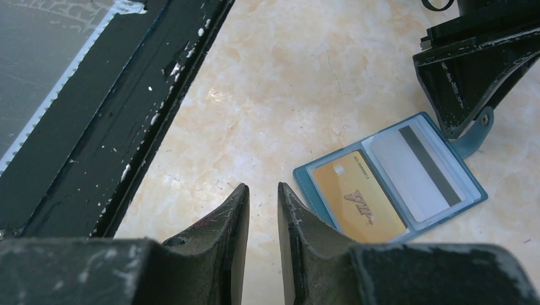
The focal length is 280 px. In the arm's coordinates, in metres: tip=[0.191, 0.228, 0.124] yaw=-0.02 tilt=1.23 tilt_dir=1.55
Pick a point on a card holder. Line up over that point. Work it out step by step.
Card holder: at (392, 184)
Spot straight below the gripper: (264, 219)
Offset right in the picture ≈ 0.120 m
Offset up in the picture ≈ 0.030 m
Picture right, in the arm's axes = (cos(yaw), sin(yaw)) = (cos(-0.02), sin(-0.02)) = (1.000, -0.020)
Picture up, in the arm's axes = (-sin(yaw), cos(yaw)) = (0.020, 1.000)
Move = offset right · picture right + offset up · picture up = 0.120 · (1.000, -0.020) + 0.030 · (0.020, 1.000) = (0.121, 0.028) m
Target = tip + move = (0.191, 0.228) + (0.121, 0.028) = (0.312, 0.256) m
Distance to move = √(0.121² + 0.028²) = 0.124 m
Lined up before moving (within 0.02 m)? 0.124 ≥ 0.02, so no
